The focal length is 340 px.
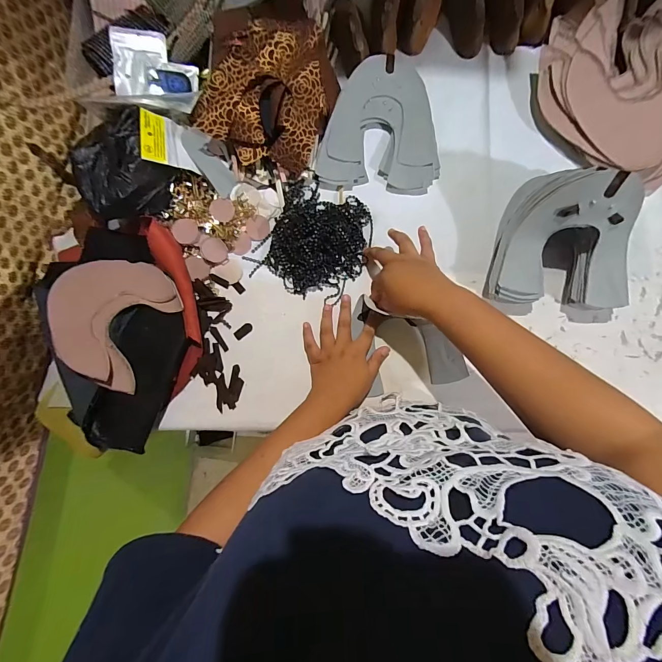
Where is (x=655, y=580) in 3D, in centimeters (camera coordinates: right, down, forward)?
(12.3, 9.5, 12.9)

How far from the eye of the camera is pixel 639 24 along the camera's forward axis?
0.49 m

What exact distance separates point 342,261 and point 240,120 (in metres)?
0.23

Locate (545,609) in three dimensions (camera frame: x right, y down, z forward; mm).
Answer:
(82, 107, 130)

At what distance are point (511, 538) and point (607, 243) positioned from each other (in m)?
0.42

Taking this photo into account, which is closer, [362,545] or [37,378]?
[362,545]

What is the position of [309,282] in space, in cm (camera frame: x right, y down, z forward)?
(-3.0, -6.7, 47.8)

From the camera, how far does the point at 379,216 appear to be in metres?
0.50

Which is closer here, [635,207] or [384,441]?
[384,441]

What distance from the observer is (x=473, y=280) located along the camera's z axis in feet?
1.58

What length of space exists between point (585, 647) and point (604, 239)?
1.474ft

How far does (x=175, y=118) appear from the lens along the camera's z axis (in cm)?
48.5

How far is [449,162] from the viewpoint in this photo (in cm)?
50.6

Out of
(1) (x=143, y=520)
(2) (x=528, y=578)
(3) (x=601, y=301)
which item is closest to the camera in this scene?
(2) (x=528, y=578)

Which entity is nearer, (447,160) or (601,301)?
(601,301)

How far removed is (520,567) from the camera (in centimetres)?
14.4

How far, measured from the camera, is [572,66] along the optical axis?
0.47m

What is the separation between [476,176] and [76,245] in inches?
23.75

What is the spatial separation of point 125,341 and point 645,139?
2.458 ft

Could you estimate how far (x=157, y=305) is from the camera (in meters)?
0.47

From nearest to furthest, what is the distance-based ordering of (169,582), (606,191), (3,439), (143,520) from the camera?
(169,582) → (606,191) → (3,439) → (143,520)

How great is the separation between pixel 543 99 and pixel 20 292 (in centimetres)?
78.6

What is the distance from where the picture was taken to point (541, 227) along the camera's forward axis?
417mm
